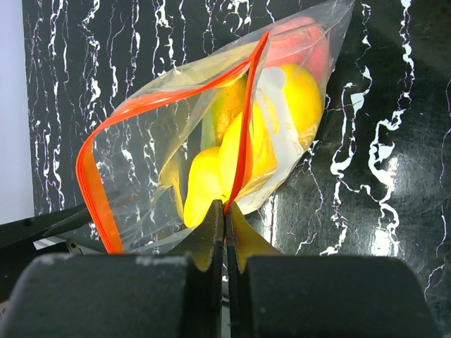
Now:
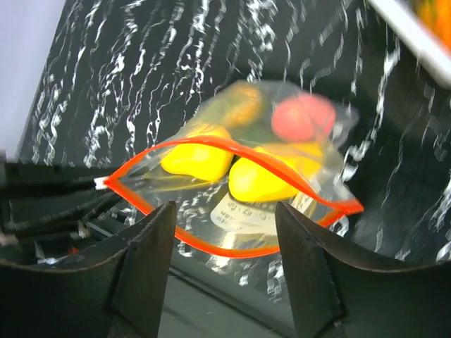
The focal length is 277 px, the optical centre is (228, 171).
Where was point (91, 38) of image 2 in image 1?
[60, 69]
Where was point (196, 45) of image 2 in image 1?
[167, 44]
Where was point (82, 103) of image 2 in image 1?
[74, 142]
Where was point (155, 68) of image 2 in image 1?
[131, 84]
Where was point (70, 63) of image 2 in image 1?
[49, 103]
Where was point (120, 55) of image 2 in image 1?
[93, 79]
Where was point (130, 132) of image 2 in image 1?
[129, 161]
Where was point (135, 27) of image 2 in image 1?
[97, 43]
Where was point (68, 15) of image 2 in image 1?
[31, 52]
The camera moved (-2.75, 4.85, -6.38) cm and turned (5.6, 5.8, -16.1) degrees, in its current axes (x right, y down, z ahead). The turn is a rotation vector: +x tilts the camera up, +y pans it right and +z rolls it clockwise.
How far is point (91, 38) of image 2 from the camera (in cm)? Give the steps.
In image 1: (60, 69)
Lens distortion: small
With the camera's turn undone = (60, 69) rotated by (-5.6, -5.8, 16.1) degrees = (60, 46)
Parallax in x = 60 - 91 = -31 px
Pixels from centre = 60 - 228 = -168 px
Depth = (focal length * move right - pixels from centre * move ahead) / parallax = (277 * (-2.75) - (-168) * (-6.38)) / (-31) = (-761.75 - 1071.84) / (-31) = -1833.59 / (-31) = 59.1 cm
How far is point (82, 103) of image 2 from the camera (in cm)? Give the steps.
In image 1: (74, 142)
Lens distortion: small
With the camera's turn undone = (74, 142) rotated by (-5.6, -5.8, 16.1) degrees = (49, 120)
Parallax in x = 49 - 82 = -33 px
Pixels from centre = 49 - 228 = -179 px
Depth = (focal length * move right - pixels from centre * move ahead) / parallax = (277 * (-2.75) - (-179) * (-6.38)) / (-33) = (-761.75 - 1142.02) / (-33) = -1903.77 / (-33) = 57.7 cm
